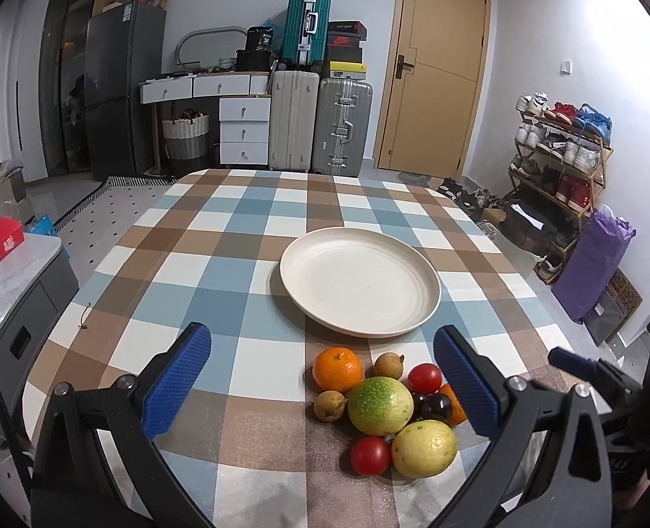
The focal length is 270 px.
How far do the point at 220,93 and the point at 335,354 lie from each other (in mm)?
1813

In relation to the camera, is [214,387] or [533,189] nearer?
[214,387]

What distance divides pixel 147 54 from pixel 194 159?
102.8cm

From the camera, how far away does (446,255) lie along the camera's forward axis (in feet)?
1.40

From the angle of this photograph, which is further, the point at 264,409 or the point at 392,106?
the point at 392,106

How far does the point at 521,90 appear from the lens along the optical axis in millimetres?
1406

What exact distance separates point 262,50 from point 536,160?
1.98 meters

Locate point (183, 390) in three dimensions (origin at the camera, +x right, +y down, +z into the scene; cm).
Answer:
(-5.1, 4.7, 8.0)

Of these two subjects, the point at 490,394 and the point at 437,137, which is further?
the point at 437,137

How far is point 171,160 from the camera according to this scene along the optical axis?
1.64m

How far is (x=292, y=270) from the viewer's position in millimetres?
328

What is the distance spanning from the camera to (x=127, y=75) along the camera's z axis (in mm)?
1128

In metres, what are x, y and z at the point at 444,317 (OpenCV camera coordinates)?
(0.149, 0.068, 0.309)

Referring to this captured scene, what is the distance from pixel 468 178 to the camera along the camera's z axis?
7.722 feet

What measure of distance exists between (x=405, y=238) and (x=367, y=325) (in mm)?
225

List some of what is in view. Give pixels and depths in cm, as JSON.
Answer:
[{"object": "glossy red tomato", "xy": [369, 455], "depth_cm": 15.4}, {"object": "empty round cream plate", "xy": [359, 281], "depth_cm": 34.1}, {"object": "yellow-green lemon-like fruit", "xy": [423, 448], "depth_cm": 14.0}, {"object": "speckled green round fruit", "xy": [380, 406], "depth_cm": 16.8}]

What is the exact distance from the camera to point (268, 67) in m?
1.41

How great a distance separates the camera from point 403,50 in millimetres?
1665
